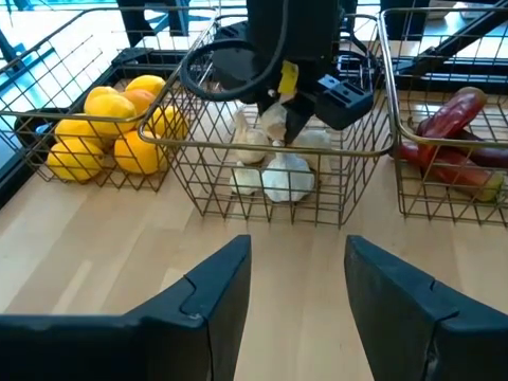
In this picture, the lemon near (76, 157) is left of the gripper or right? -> left
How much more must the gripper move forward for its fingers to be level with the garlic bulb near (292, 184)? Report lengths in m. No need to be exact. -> 0.26 meters
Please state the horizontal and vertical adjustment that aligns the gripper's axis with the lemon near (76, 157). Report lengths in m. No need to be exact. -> left by 0.24 meters / down by 0.04 meters
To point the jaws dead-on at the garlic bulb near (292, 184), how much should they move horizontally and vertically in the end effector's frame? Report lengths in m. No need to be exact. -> right by 0.02 meters / down by 0.06 meters
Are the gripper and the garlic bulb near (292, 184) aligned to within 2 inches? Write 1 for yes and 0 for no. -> 0
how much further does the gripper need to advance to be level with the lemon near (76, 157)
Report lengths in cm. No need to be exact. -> 30 centimeters
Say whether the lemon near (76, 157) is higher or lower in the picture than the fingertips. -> higher
